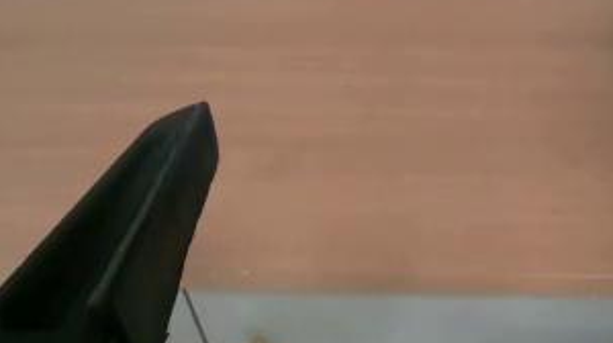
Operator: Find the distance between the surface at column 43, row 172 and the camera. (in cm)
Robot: 44.7 centimetres
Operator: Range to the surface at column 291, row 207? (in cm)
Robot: 39.6 centimetres
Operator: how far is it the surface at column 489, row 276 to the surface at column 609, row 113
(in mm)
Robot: 167 millimetres
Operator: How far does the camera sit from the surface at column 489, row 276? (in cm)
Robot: 33.9 centimetres
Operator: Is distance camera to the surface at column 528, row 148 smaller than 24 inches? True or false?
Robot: true
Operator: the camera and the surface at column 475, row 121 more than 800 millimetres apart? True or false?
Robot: false
